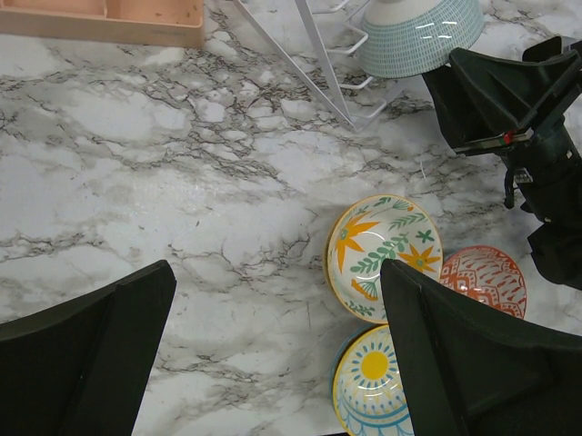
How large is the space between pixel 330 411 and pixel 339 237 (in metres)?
0.20

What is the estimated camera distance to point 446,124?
1.097 feet

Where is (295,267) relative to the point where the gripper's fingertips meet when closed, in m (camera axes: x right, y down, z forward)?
(0.008, 0.030, 0.242)

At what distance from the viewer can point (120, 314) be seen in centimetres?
10.6

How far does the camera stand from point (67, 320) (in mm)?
85

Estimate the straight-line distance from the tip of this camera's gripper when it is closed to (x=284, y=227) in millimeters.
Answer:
240

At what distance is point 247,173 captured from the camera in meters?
0.38

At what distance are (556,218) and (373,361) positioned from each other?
0.23 m

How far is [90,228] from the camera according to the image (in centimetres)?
35.0

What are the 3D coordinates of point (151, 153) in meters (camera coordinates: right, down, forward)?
(-0.145, -0.070, 0.361)

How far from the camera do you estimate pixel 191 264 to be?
0.37 metres

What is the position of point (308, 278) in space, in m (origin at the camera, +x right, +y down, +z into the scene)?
(0.016, 0.061, 0.395)

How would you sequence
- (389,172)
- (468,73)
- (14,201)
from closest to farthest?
1. (468,73)
2. (14,201)
3. (389,172)

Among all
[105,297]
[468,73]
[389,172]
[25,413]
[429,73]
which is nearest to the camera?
[25,413]

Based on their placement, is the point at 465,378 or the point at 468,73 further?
the point at 468,73

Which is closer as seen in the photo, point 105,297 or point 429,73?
point 105,297

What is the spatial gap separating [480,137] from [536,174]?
2.61 inches

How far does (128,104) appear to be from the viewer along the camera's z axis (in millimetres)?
356

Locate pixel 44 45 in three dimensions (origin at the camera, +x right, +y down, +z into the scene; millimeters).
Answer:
(-241, -171, 340)

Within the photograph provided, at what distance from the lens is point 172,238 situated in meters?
0.37

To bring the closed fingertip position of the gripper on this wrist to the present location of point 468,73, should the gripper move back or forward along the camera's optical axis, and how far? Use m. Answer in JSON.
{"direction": "forward", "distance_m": 0.133}

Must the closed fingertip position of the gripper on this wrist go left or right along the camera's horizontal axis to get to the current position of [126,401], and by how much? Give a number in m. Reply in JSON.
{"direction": "left", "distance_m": 0.044}

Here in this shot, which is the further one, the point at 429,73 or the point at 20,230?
the point at 20,230

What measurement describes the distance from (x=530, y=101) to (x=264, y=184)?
25.4cm

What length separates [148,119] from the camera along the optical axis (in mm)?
360

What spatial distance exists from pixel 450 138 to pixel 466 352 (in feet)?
1.02

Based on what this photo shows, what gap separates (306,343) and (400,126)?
271 mm
